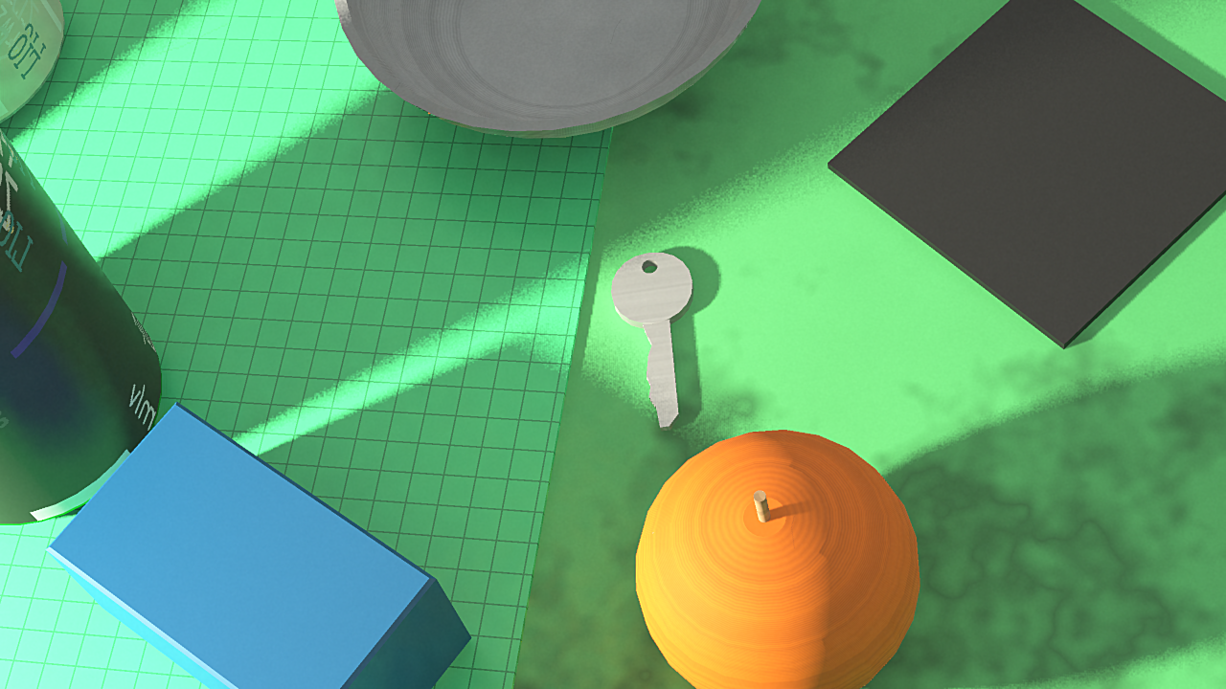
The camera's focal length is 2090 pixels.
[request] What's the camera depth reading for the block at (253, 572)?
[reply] ~45.8 centimetres
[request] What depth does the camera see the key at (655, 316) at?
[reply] ~51.5 centimetres
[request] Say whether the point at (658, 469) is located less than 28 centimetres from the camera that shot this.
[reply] nope
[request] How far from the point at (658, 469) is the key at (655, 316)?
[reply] ~4.0 centimetres
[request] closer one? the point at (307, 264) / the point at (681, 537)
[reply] the point at (681, 537)
